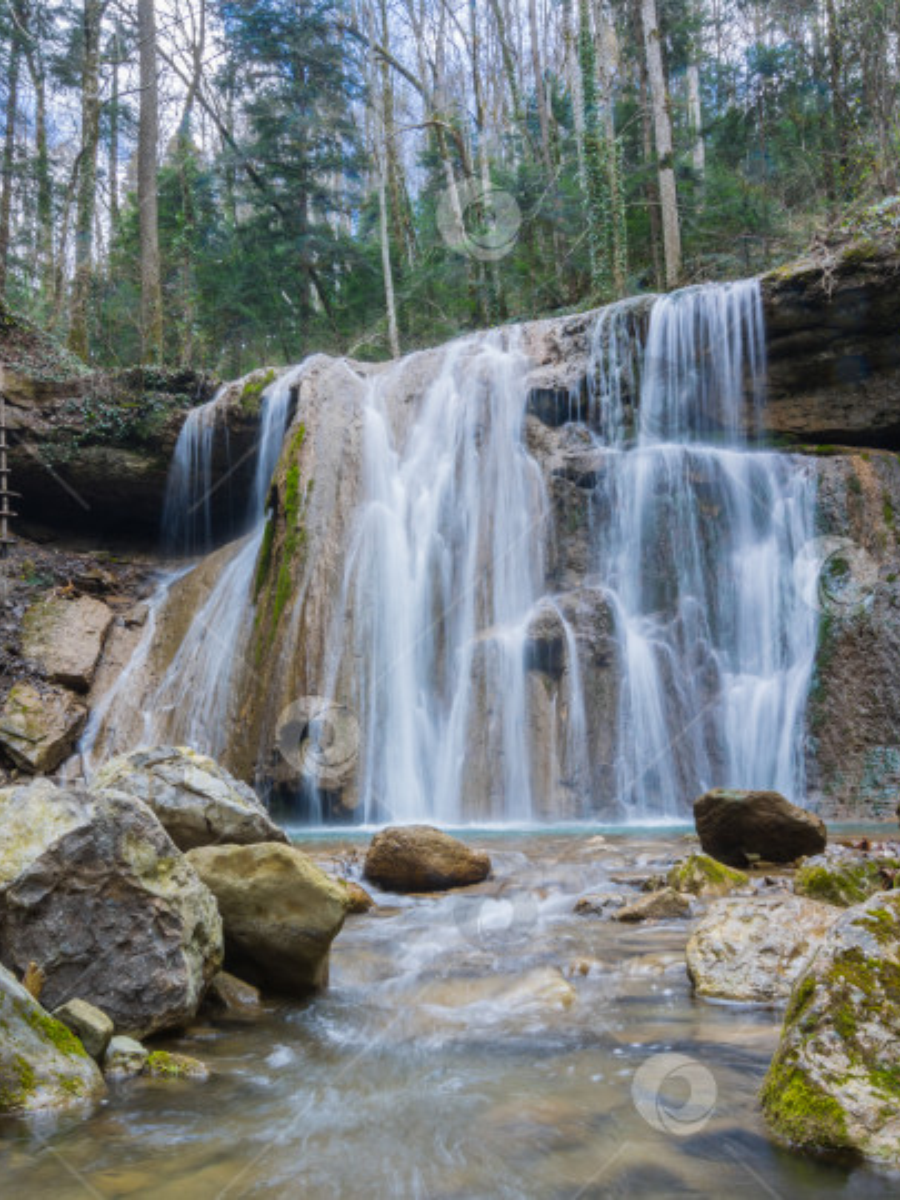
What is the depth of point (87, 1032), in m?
2.94
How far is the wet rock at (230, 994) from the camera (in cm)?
376.0
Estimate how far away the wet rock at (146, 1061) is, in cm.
293.9
